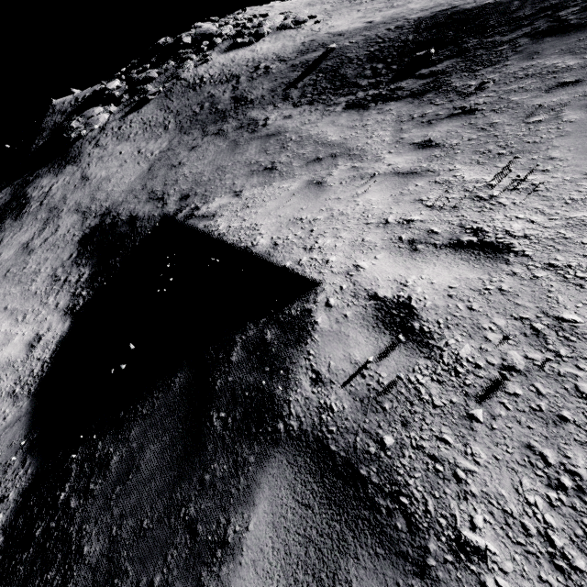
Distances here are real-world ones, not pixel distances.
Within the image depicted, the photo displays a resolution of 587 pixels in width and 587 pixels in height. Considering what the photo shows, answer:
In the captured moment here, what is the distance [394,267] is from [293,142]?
20.7 ft

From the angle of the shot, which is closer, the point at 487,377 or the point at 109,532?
the point at 487,377

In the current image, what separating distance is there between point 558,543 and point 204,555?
1775 millimetres

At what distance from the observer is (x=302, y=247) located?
11.6 feet

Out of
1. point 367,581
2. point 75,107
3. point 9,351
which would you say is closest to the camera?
point 367,581

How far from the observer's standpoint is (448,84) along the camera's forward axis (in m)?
6.48

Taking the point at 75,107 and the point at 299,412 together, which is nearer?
the point at 299,412

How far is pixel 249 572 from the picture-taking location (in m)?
1.54

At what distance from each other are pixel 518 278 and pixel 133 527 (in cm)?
340

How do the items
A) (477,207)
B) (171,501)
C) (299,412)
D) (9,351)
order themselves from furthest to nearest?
(9,351), (477,207), (171,501), (299,412)

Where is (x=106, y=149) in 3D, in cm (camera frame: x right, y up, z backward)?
(-948, 734, -1491)

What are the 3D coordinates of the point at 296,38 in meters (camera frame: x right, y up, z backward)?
(0.19, 15.08, -17.33)

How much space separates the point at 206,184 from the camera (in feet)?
27.6

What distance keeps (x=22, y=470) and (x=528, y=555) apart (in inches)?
220

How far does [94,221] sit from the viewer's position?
1024 cm

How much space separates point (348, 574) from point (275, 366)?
134cm

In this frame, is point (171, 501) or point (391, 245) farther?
point (391, 245)

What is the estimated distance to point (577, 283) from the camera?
1.96 meters

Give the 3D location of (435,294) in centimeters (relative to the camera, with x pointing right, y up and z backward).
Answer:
(110, -1, -227)

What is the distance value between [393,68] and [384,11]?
32.1 ft

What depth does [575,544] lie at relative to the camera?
120cm

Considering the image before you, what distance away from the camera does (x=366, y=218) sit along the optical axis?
3.57 metres

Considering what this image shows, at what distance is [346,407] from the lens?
1.91m
